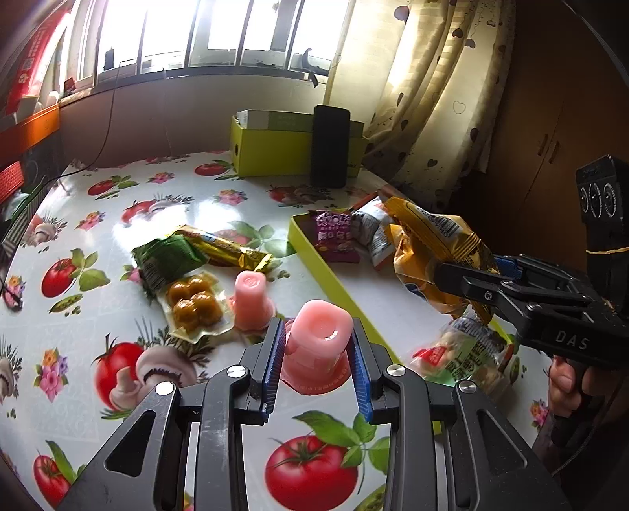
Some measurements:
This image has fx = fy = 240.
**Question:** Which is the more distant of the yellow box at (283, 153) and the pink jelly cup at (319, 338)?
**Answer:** the yellow box

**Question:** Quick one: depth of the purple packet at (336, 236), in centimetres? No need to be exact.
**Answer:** 28 centimetres

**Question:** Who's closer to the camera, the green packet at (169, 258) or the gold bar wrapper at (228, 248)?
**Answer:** the green packet

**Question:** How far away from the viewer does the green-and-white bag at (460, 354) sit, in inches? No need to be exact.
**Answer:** 6 inches

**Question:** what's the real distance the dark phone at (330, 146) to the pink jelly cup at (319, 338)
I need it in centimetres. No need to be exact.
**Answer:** 41 centimetres

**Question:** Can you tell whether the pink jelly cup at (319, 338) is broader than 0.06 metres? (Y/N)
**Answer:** N

